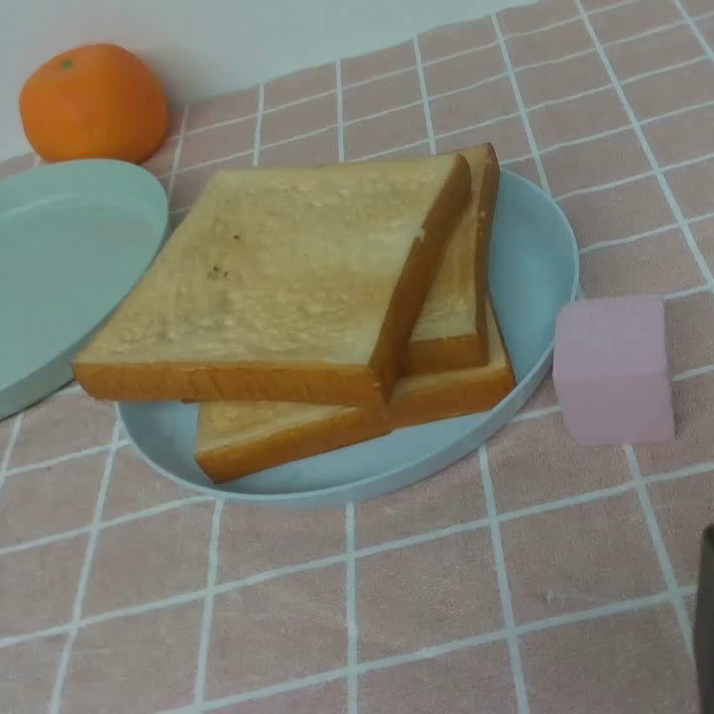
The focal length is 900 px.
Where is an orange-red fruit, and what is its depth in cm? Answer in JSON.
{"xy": [92, 100], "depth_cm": 49.2}
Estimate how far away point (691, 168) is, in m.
0.39
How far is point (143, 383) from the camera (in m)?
0.30
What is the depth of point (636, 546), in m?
0.27
